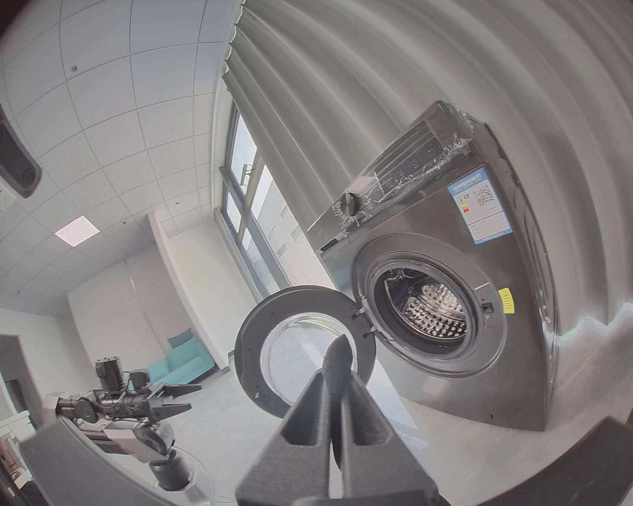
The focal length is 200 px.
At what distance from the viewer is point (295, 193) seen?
1.352 meters

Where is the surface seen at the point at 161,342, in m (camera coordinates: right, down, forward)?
(-3.029, 1.652, 3.053)

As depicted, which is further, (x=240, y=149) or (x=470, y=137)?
(x=240, y=149)

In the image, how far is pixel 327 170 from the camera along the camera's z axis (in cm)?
107.1

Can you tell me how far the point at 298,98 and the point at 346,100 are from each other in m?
0.332

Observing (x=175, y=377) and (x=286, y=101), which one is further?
(x=175, y=377)

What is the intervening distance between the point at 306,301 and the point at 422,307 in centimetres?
43.6

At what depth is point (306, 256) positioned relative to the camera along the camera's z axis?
89.13 inches

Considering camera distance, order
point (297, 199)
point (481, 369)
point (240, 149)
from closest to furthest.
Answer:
point (481, 369)
point (297, 199)
point (240, 149)

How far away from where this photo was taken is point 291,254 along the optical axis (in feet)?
8.324

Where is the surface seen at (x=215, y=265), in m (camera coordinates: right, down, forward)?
(-2.046, 0.228, 3.793)

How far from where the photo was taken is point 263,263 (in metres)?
3.367

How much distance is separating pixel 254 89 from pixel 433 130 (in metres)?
1.616

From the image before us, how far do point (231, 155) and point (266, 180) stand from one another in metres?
0.996

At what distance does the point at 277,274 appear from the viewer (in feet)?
9.630

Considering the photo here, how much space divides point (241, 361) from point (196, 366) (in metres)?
3.269

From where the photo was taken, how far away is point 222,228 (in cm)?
390.9

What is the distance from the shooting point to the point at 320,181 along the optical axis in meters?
1.111

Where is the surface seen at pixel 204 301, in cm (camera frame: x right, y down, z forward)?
(-215.5, 89.5, 346.7)

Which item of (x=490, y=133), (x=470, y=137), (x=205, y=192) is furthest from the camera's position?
(x=205, y=192)

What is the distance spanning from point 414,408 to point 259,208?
8.964 feet

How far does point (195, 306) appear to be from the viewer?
2959 mm

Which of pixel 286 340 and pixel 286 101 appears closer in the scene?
pixel 286 340
